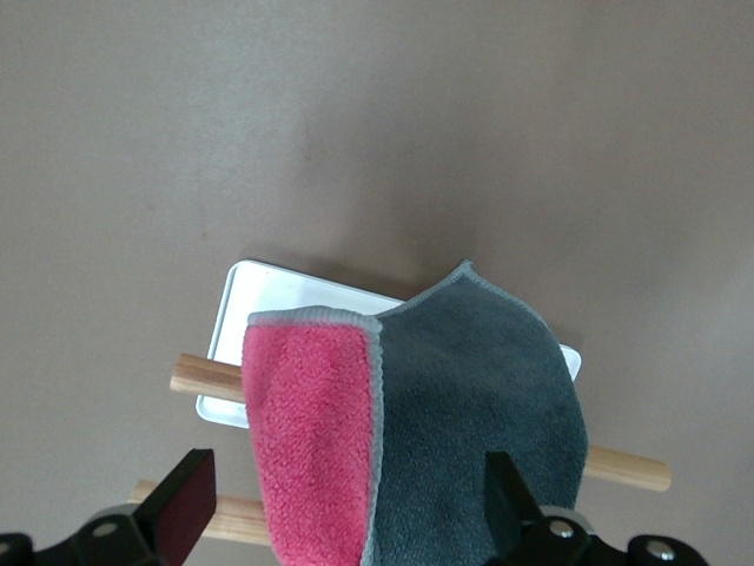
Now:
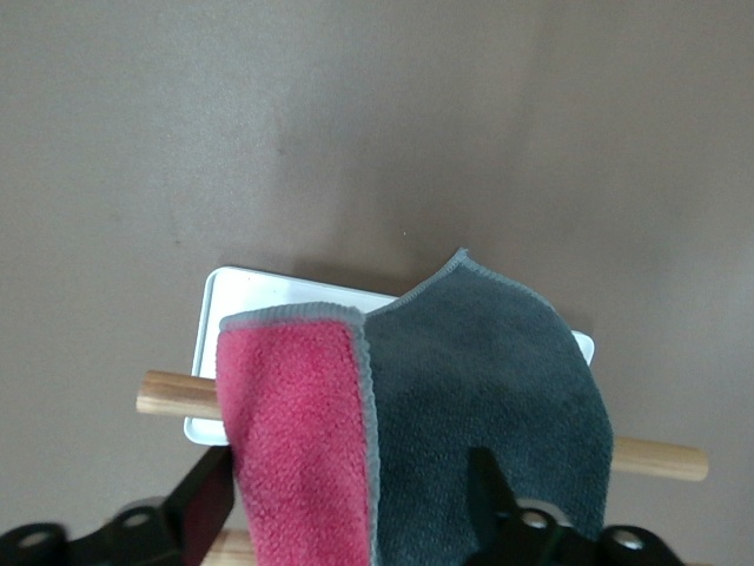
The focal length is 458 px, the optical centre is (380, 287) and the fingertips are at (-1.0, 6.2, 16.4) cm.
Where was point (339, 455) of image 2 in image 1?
[347, 442]
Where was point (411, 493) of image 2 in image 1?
[405, 480]
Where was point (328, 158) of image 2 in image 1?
[350, 167]
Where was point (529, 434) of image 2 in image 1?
[513, 437]
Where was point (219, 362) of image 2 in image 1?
[246, 352]
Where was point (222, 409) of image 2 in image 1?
[246, 394]
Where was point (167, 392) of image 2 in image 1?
[198, 374]
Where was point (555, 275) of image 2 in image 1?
[551, 291]
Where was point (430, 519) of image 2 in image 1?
[420, 504]
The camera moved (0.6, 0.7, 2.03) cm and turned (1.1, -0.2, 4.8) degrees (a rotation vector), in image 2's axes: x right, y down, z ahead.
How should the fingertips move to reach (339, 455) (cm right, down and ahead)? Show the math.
Same point in image 1: (347, 442)
Lens distortion: small
Without the rotation = (347, 442) rotated by (-1.1, 0.2, -4.8) degrees = (362, 454)
Disparity in x = 362 - 339 = 23 px
Pixels from centre = 362 - 380 = -18 px
Depth = (focal length * move right - pixels from centre * move ahead) / disparity = (458 * 0.6 - (-18) * 2.03) / 23 = (274.8 - (-36.54)) / 23 = 311.34 / 23 = 13.5 cm
Right of the camera = (x - centre x) * depth / focal length = (339 - 380) * 13.5 / 458 = -1.2 cm
Down from the camera = (y - centre y) * depth / focal length = (455 - 287) * 13.5 / 458 = 5.0 cm
From the fingertips = (right, down, depth) - fingertips = (-1.2, 5.0, 13.5) - (-1.0, 6.2, 16.4) = (-0.2, -1.2, -2.9) cm
Would closing now pinch that exact spot? maybe
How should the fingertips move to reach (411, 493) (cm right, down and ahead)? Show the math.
Same point in image 1: (405, 480)
Lens distortion: small
Without the rotation = (405, 480) rotated by (-1.1, 0.2, -4.8) degrees = (423, 488)
Disparity in x = 423 - 411 = 12 px
Pixels from centre = 423 - 380 = 43 px
Depth = (focal length * move right - pixels from centre * move ahead) / disparity = (458 * 0.6 - 43 * 2.03) / 12 = (274.8 - 87.29) / 12 = 187.51 / 12 = 15.6 cm
Right of the camera = (x - centre x) * depth / focal length = (411 - 380) * 15.6 / 458 = 1.1 cm
Down from the camera = (y - centre y) * depth / focal length = (493 - 287) * 15.6 / 458 = 7.0 cm
From the fingertips = (right, down, depth) - fingertips = (1.1, 7.0, 15.6) - (-1.0, 6.2, 16.4) = (2.1, 0.8, -0.8) cm
Would closing now pinch that exact spot? maybe
